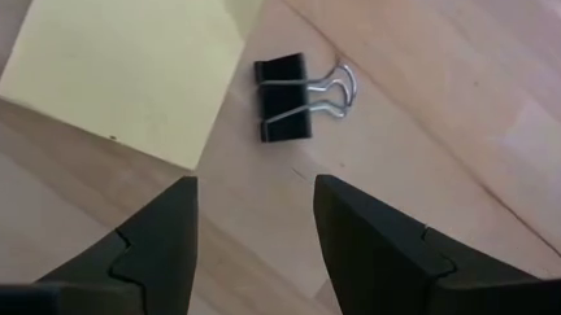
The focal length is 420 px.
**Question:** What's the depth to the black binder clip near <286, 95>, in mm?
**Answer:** The depth of the black binder clip near <286, 95> is 164 mm.

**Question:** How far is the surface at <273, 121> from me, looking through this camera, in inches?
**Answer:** The surface at <273, 121> sits 6.5 in from the camera.

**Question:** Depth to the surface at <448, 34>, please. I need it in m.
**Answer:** The surface at <448, 34> has a depth from the camera of 0.198 m.

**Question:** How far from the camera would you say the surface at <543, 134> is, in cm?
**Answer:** The surface at <543, 134> sits 21.2 cm from the camera.

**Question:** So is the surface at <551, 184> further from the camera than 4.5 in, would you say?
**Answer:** Yes.

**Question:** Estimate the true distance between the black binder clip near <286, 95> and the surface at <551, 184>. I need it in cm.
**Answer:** Measured point to point, the black binder clip near <286, 95> and the surface at <551, 184> are 13.6 cm apart.

